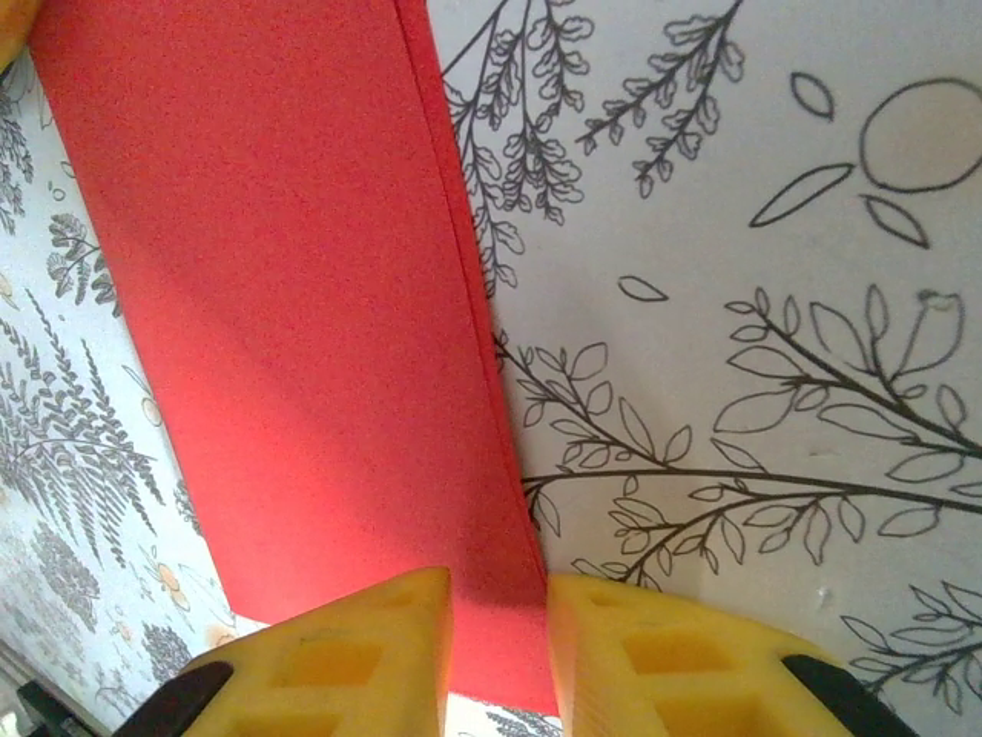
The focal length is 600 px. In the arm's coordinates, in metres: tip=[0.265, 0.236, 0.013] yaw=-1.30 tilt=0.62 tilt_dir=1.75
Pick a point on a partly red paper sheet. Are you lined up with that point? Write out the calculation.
Partly red paper sheet: pixel (261, 145)
Going straight down, the gripper lands at: (509, 589)
Gap right in the image ≈ -0.043 m
Gap up in the image ≈ 0.066 m
Image right, in the arm's axes = (cos(yaw), sin(yaw)) = (cos(-1.30), sin(-1.30)) = (0.267, -0.964)
Image up, in the arm's axes = (-sin(yaw), cos(yaw)) = (0.964, 0.267)
Move = gap right * image right + gap up * image up = -0.043 * (0.267, -0.964) + 0.066 * (0.964, 0.267) = (0.052, 0.059) m
Goal = tip + move = (0.265, 0.236) + (0.052, 0.059) = (0.317, 0.295) m
Length of the move = sqrt(0.052^2 + 0.059^2) = 0.079 m
Lined up (within 0.02 m)? 0.079 >= 0.02, so no
